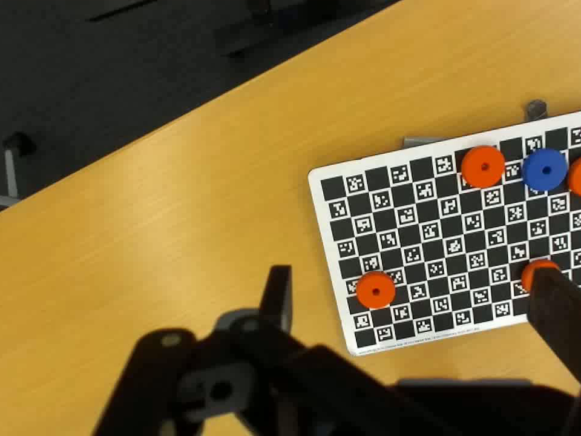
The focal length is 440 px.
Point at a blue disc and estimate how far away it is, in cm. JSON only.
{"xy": [535, 172], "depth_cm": 38.6}
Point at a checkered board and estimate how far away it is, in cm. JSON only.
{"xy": [466, 243], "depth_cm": 41.6}
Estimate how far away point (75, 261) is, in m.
0.43
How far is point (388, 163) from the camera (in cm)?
38.8
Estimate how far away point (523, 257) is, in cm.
42.4
